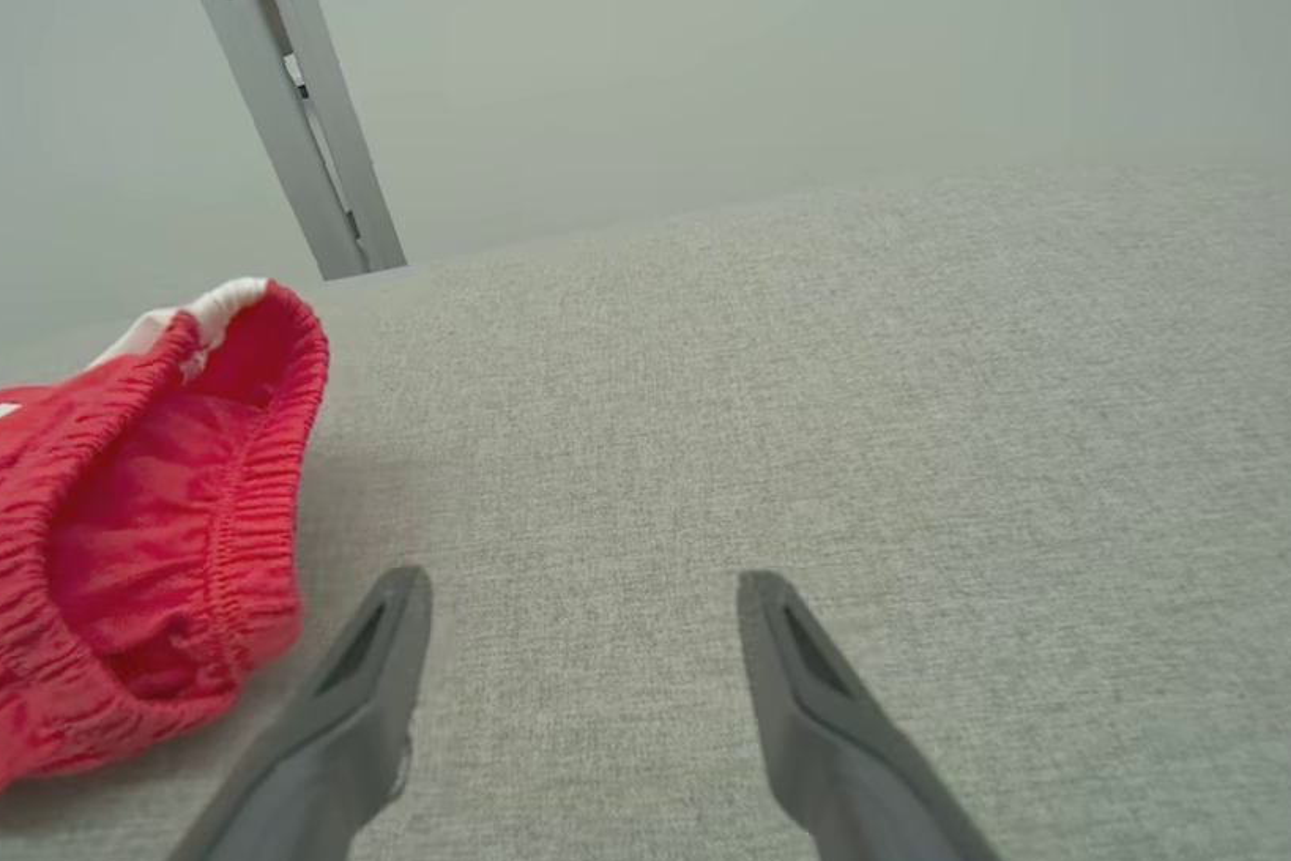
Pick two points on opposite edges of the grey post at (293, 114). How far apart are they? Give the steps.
True size ≈ 7.8 cm
Edge pixels: (257, 129), (348, 93)
Apparent size = √((348 - 257)² + (129 - 93)²) = 98 px
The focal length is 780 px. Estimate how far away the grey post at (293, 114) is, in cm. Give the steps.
Distance = focal length · true size / apparent size = 780 · 7.8 / 98 = 62.1 cm
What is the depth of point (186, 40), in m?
0.556
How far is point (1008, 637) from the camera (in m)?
0.157
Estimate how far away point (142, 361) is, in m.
0.167
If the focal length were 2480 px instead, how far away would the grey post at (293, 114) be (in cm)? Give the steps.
Distance = focal length · true size / apparent size = 2480 · 7.8 / 98 = 197.4 cm
